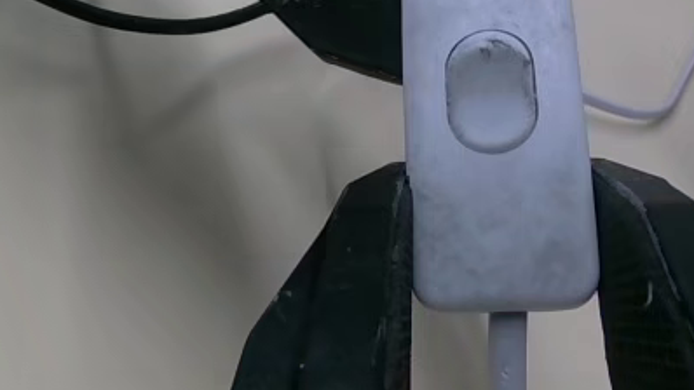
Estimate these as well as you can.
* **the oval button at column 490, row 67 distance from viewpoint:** 4 inches
